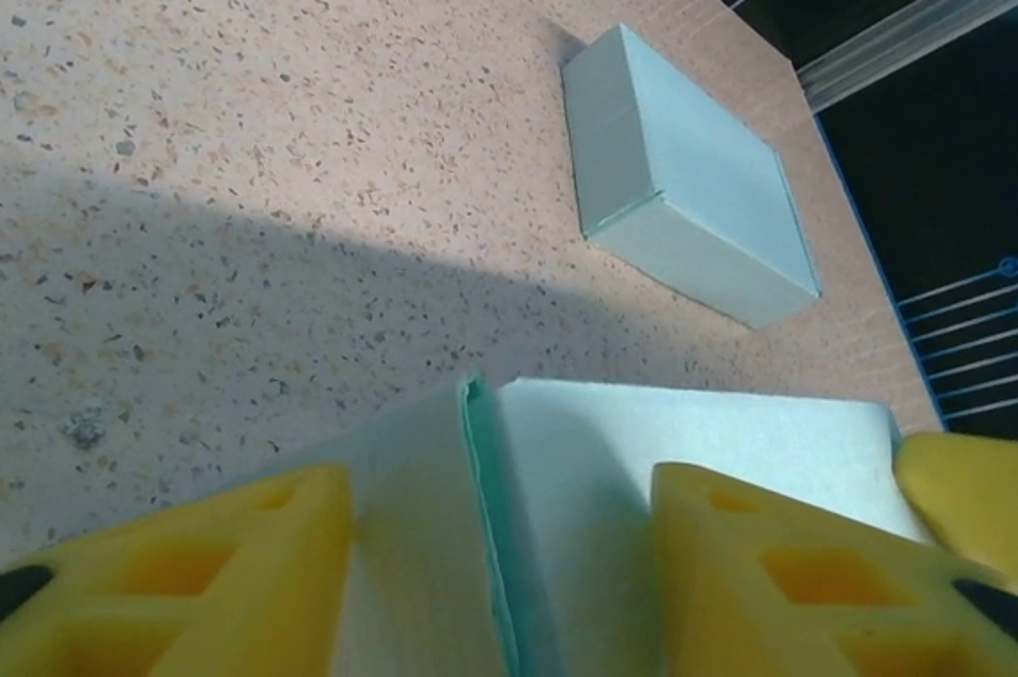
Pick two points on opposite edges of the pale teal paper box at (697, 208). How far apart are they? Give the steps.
True size ≈ 17.0 cm
Edges: (565, 97), (809, 302)
Apparent size = √((809 − 565)² + (302 − 97)²) = 319 px
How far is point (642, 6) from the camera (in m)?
0.493
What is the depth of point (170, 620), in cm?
5.7
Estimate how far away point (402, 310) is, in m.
0.218
